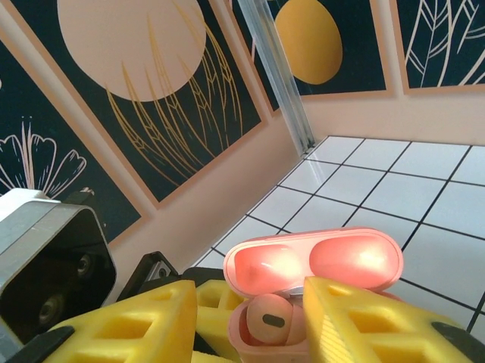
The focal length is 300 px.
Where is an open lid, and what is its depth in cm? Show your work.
Position in the image: (314, 261)
Endpoints: (223, 265), (403, 258)
Span in pixels = √((403 − 223)² + (265 − 258)²) = 180 px
Real span ≈ 6.0 cm
Depth = focal length × real span / span in pixels = 300 × 6.0 / 180 = 10.0 cm
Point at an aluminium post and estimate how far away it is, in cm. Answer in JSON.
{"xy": [276, 76], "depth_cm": 70.1}
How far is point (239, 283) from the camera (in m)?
0.108
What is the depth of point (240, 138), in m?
0.692
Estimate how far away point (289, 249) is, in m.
0.104
